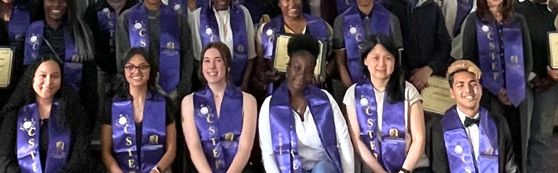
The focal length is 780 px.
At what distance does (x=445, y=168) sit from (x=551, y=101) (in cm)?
132

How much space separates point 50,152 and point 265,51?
132 centimetres

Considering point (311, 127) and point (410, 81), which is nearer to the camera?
point (311, 127)

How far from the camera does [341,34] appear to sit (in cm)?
407

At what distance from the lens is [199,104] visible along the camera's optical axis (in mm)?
3490

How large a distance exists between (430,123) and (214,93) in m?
0.99

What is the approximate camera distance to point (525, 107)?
428 centimetres

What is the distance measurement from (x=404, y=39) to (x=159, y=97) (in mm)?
1474

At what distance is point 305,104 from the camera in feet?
11.5

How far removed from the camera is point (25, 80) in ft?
10.9

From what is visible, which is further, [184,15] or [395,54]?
[184,15]

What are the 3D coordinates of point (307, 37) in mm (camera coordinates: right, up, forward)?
(128, 223, 3589)

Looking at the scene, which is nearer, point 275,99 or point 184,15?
point 275,99

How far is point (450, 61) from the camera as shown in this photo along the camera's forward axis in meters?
4.21

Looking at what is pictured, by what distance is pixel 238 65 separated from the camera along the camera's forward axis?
13.5 feet

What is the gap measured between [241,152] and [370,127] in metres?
0.59

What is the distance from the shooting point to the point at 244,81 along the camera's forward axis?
4.14 m

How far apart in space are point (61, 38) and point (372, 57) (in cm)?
153

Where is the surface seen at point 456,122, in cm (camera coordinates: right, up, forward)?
(77, -16, 342)

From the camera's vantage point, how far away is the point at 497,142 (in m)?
3.40

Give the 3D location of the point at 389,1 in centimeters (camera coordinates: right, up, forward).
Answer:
(61, 46, 432)
